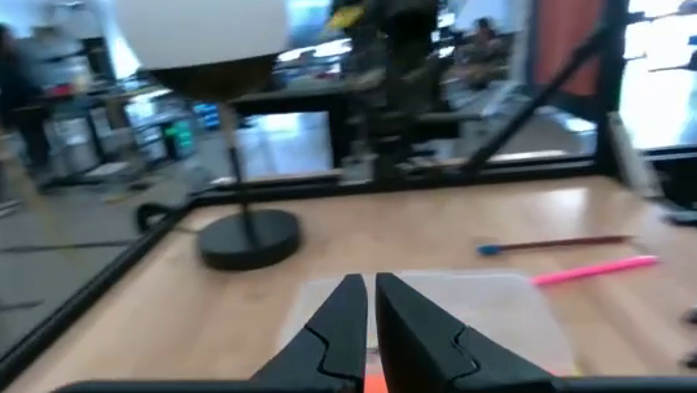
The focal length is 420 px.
please estimate depth for the surface at (614, 271)
In cm, please. Reply in plain English.
From where the picture was taken, the surface at (614, 271) is about 45.2 cm away.
If I'm looking through this camera, how far away is the surface at (140, 12) (cm)? Reply in plain English.
The depth at the surface at (140, 12) is 42.4 cm.
Would you say the surface at (135, 149) or the surface at (158, 70) is farther from the camera? Reply in plain English.
Between the surface at (135, 149) and the surface at (158, 70), the one lying at greater depth is the surface at (135, 149).
What is the distance between the camera and the surface at (281, 365) (cm)? Reply in plain English.
The camera's distance to the surface at (281, 365) comes out to 6.0 cm.
What's the camera depth reading for the surface at (178, 156) (cm)? Reply in plain English.
The surface at (178, 156) appears at a camera distance of 458.5 cm.
What is the depth value of the surface at (534, 269) (cm)? Reply in plain English.
In this image, the depth of the surface at (534, 269) is roughly 47.2 cm.
